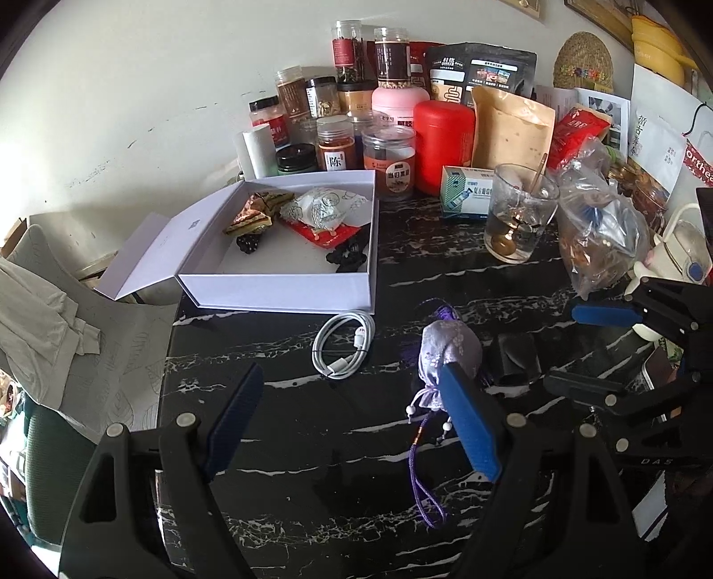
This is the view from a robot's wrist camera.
Checking: how far is the spoon near <520, 214> from my camera right now? No need to be exact. Reply in plain English.
That's 26 centimetres.
The open white box near <285, 285> — depth? No need to be exact. Reply in plain English.
I'd estimate 27 centimetres.
How far is the medicine box near <465, 190> from where the picture was taken? No need to be exact. Reply in plain English.
Roughly 35 centimetres.
Is the red canister near <443, 146> further away from the camera than the small black square case near <520, 356>?
yes
Distance of the lilac drawstring pouch near <447, 352> from the lens? No need to be exact. Reply in plain English.
It's about 20 centimetres away.
